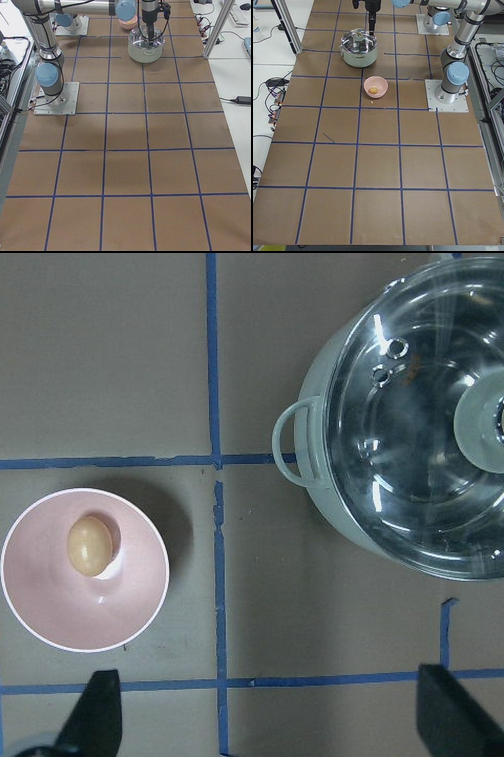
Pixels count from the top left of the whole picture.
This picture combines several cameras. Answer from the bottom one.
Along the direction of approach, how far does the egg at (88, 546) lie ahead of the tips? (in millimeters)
Still 299 millimeters.

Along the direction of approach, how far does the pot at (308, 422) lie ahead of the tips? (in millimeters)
Still 229 millimeters.

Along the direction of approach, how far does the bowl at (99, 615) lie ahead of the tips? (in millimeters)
Still 305 millimeters.

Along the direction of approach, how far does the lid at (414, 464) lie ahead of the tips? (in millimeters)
Still 306 millimeters.

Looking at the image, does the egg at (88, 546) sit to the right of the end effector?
no

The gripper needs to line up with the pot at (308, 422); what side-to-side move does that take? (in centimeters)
4.8 centimeters right.

